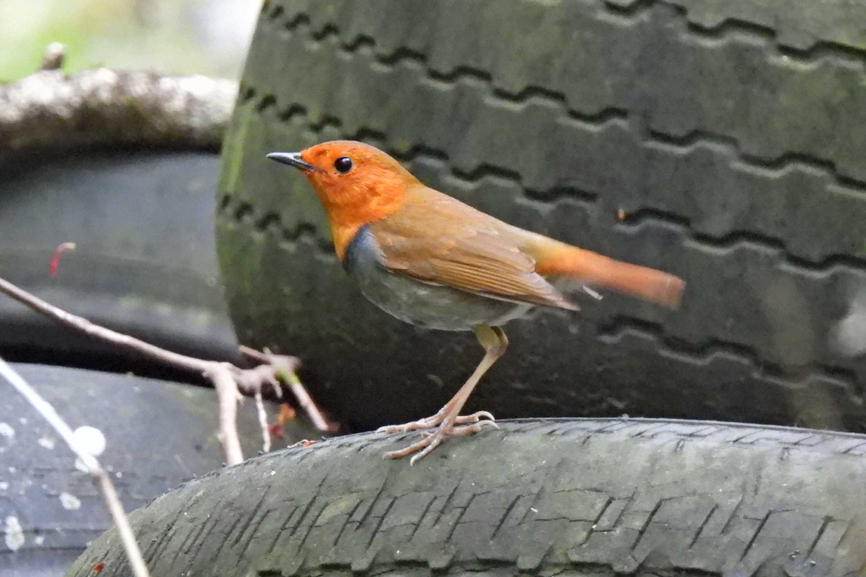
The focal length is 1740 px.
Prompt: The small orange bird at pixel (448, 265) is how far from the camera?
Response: The small orange bird at pixel (448, 265) sits about 55.7 cm away.

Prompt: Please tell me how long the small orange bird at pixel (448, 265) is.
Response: I'd say 13.8 cm.

